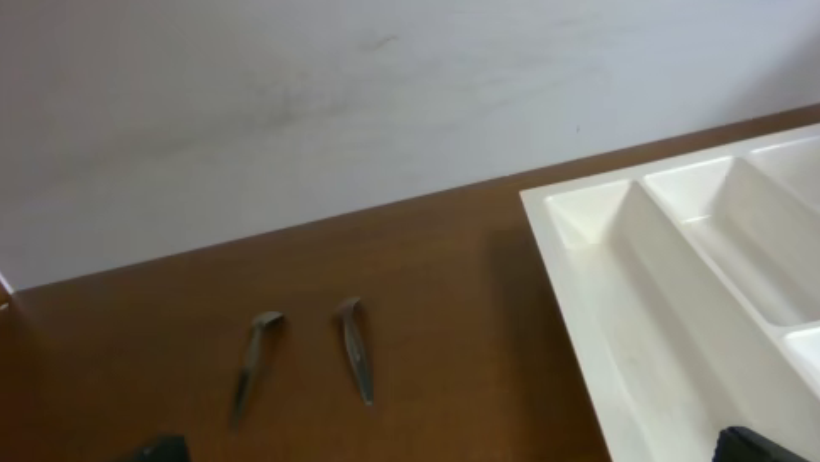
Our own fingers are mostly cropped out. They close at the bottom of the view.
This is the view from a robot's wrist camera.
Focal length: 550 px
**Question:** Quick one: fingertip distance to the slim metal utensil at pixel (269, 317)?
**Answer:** ~40.6 cm

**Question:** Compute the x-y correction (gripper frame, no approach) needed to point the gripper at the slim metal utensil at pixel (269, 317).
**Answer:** left: 16.0 cm and down: 17.4 cm

